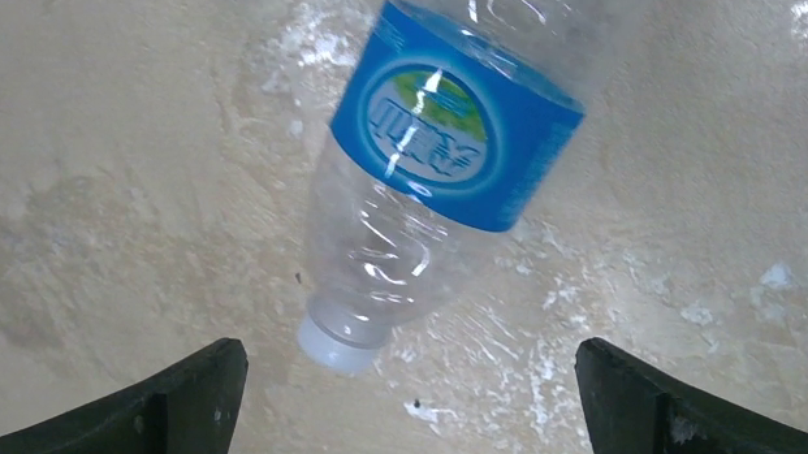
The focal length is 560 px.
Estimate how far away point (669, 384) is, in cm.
10.9
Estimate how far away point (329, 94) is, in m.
0.201
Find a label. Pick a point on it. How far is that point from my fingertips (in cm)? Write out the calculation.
Where the fingertips would meet: at (410, 352), depth ≈ 15.0 cm
Label: at (453, 125), depth ≈ 13.7 cm
Forward = object depth - fingertip depth = 13.7 - 15.0 = -1.3 cm
Right of the fingertips ≈ 1.1 cm
Down from the fingertips ≈ -5.6 cm
Straight-line distance = √(forward² + right² + down²) = √((-1.3)² + 1.1² + (-5.6)²) = 5.9 cm
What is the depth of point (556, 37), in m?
0.177
